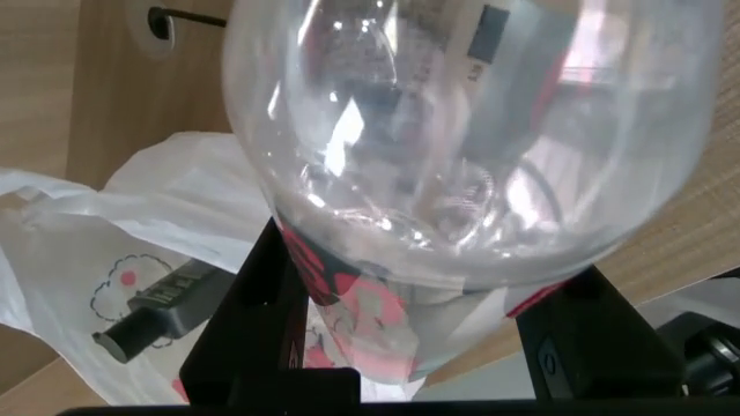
How far from the camera would you say the spot at pixel 24,290 is?
A) 0.289 metres
B) 0.143 metres
Answer:
A) 0.289 metres
How far away does the spot at pixel 66,277 sit from the point where this was shot?
A) 0.321 metres
B) 0.166 metres
C) 0.622 metres
Answer:
A) 0.321 metres
Which has the lower depth value, the spot at pixel 150,165 or the spot at pixel 100,158?
A) the spot at pixel 100,158
B) the spot at pixel 150,165
Answer:
B) the spot at pixel 150,165
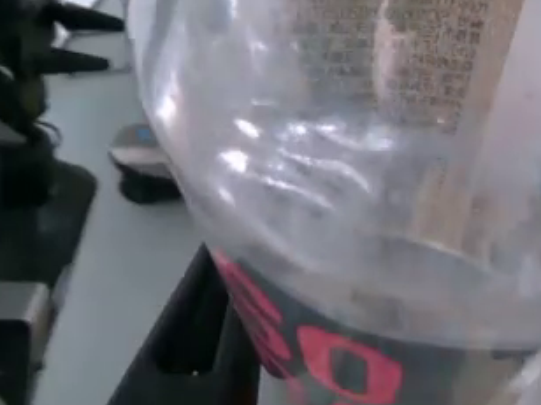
How far from the camera would you say the spot at pixel 18,297 is?
A) 1.301 metres
B) 0.615 metres
Answer:
B) 0.615 metres
How far away does the spot at pixel 32,198 sit from the point where this was shot?
A) 0.343 metres
B) 0.238 metres
C) 0.710 metres
D) 0.493 metres
Answer:
C) 0.710 metres
Which has the lower depth value, the spot at pixel 67,179 or the spot at pixel 7,116?
A) the spot at pixel 7,116
B) the spot at pixel 67,179
Answer:
A) the spot at pixel 7,116
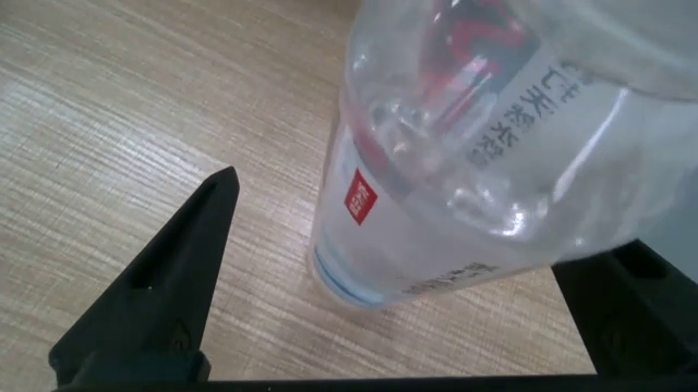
How far from the camera would you say the spot at pixel 144,31 is?
A) 0.217 metres
B) 1.591 metres
C) 0.820 metres
D) 0.422 metres
Answer:
A) 0.217 metres
How far away does the spot at pixel 99,88 sit from the point where this was shot?
A) 0.200 metres
B) 0.407 metres
Answer:
A) 0.200 metres
Which has the lower depth value, the spot at pixel 26,39 or the spot at pixel 14,191?
A) the spot at pixel 14,191
B) the spot at pixel 26,39
Answer:
A) the spot at pixel 14,191
